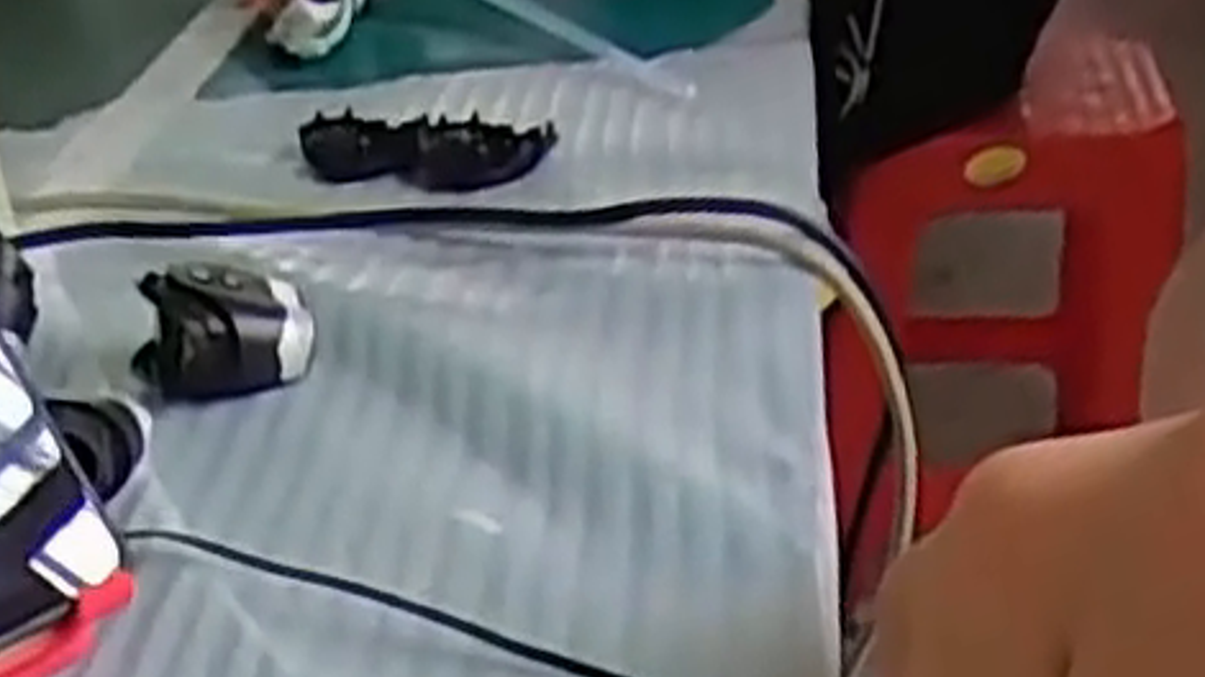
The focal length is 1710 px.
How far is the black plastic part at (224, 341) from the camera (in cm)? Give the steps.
Endpoints: (132, 358), (314, 357)
Real size ~ 6.0 cm
Apparent size = sqrt((314 - 132)**2 + (358 - 357)**2) = 182 px
Distance = focal length * real size / apparent size = 1710 * 6.0 / 182 = 56.4 cm
